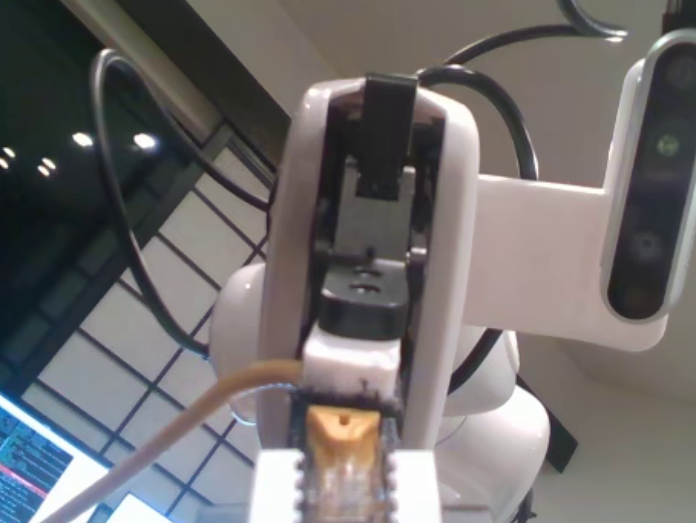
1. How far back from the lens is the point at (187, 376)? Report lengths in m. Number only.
2.926
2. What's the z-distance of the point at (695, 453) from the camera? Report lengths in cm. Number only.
355.5
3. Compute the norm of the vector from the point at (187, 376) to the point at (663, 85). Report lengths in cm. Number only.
274.5
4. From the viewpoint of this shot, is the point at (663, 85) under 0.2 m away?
no
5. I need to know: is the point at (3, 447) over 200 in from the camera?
no
